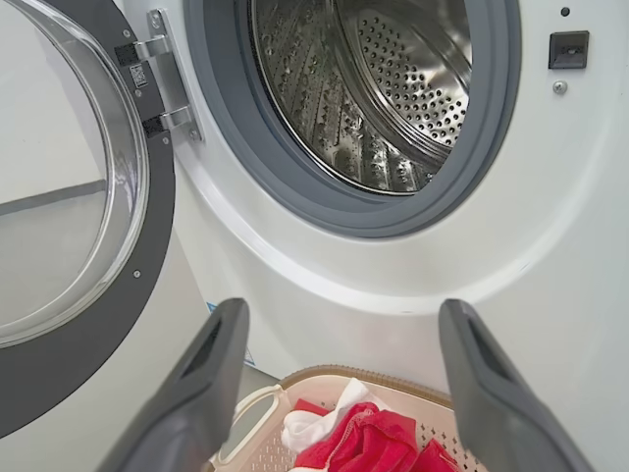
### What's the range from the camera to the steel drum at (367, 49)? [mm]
688 mm

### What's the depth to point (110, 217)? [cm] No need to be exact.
50 cm

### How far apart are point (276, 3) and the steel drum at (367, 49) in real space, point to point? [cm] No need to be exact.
18 cm

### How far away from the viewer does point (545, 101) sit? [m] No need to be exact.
0.30 m

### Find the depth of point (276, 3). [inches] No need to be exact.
22 in

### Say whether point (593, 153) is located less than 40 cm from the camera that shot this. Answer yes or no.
yes

